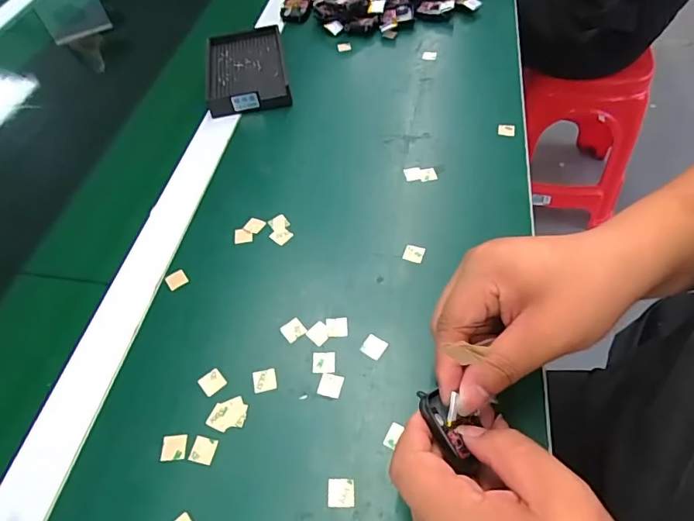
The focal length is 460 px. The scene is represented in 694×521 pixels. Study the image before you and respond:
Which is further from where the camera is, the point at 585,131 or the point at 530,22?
the point at 585,131

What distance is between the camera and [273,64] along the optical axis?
1.741ft

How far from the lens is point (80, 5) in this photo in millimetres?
956

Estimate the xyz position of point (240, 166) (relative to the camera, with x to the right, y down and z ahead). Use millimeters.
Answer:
(-107, -94, 462)

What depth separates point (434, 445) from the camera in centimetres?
25.3

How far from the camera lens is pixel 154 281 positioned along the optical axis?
0.38 metres

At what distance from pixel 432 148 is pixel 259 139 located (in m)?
0.18

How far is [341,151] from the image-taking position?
0.47m

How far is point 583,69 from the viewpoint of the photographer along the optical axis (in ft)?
3.12

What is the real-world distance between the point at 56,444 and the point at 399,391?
0.23 meters

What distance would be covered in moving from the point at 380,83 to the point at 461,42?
0.416ft

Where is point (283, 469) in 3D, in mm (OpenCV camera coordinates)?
(-39, 131, 289)

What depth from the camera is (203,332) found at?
34.8 cm

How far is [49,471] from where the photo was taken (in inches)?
11.56

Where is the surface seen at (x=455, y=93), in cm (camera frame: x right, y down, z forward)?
(11.6, -17.9, 49.5)

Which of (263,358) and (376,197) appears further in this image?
(376,197)

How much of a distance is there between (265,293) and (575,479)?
9.49 inches

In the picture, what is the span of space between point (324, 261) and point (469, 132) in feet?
0.67

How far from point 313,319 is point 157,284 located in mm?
135

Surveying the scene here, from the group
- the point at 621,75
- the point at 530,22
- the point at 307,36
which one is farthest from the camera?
the point at 621,75

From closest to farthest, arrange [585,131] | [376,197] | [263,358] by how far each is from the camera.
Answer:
[263,358] < [376,197] < [585,131]

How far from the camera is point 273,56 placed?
0.54 metres
